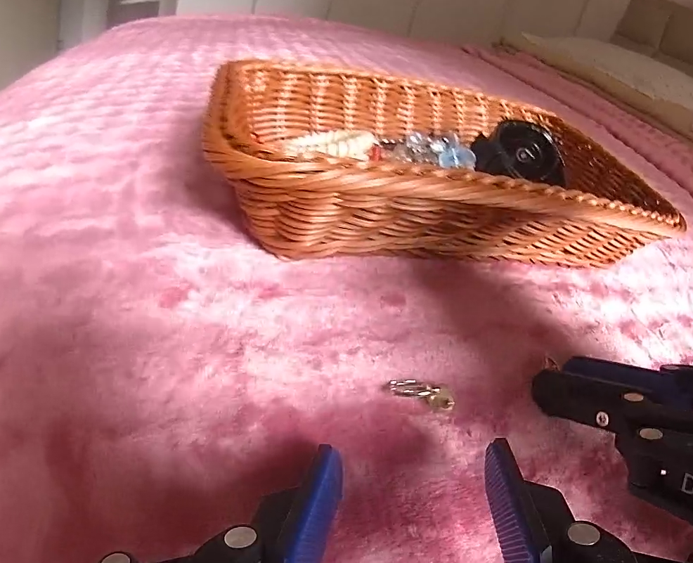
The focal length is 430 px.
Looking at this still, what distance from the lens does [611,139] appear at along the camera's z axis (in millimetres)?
714

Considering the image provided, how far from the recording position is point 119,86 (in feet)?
1.346

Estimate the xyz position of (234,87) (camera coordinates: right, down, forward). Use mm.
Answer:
(-70, -116, 235)

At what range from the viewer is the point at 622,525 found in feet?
0.373

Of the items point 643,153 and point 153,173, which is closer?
point 153,173

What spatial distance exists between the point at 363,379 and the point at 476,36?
94.22 inches

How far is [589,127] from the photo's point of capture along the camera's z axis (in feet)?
2.390

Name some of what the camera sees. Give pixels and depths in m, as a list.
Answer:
- pink plush cover [65,303]: 0.157 m
- wicker basket [417,219]: 0.191 m

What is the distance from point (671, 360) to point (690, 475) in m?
0.166

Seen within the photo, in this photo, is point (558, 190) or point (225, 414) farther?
point (558, 190)

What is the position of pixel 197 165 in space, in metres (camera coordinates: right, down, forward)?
(-0.098, -0.077, 0.265)

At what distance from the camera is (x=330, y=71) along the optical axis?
29.4 cm

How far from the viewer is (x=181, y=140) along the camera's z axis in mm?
293

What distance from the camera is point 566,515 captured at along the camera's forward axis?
7.2 cm

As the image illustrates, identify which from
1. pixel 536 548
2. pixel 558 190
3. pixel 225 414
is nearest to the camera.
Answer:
pixel 536 548

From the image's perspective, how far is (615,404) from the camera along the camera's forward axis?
0.118 metres

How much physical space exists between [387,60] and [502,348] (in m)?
0.697

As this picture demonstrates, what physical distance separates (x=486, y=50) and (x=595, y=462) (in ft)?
4.863
